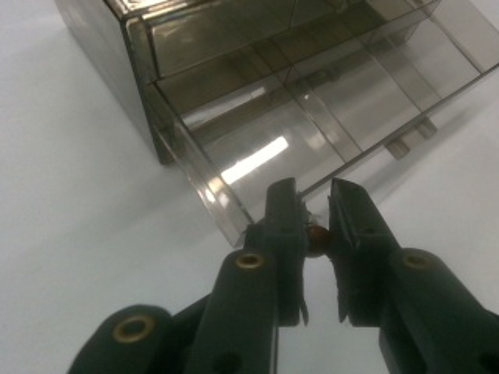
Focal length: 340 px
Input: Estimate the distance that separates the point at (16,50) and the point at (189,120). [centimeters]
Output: 13.5 centimeters
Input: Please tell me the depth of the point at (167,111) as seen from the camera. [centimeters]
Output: 16.2 centimeters
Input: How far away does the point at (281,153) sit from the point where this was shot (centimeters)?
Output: 22.2 centimeters
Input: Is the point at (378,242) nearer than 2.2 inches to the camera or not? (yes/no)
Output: No
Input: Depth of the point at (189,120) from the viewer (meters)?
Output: 0.186 meters
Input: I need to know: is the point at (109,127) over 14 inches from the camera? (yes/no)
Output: No
